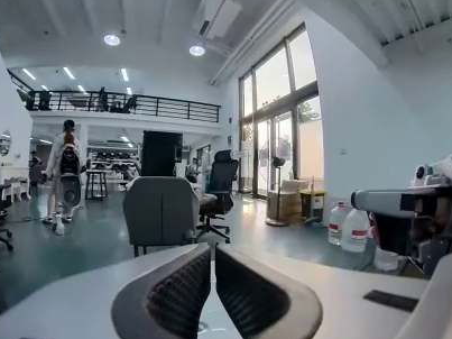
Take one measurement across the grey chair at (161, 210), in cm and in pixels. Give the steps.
True size ≈ 44.3 cm
Edges: (124, 219), (198, 203)
Size in pixels = √((198 − 124)² + (219 − 203)²) = 76 px
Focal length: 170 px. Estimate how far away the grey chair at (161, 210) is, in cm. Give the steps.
Depth = focal length × true size / size in pixels = 170 × 44.3 / 76 = 99.1 cm
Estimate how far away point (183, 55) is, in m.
6.301
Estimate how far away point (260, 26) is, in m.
3.807
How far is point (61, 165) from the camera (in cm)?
194.0
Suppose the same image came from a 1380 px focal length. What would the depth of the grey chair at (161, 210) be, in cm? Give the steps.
Depth = focal length × true size / size in pixels = 1380 × 44.3 / 76 = 804.4 cm
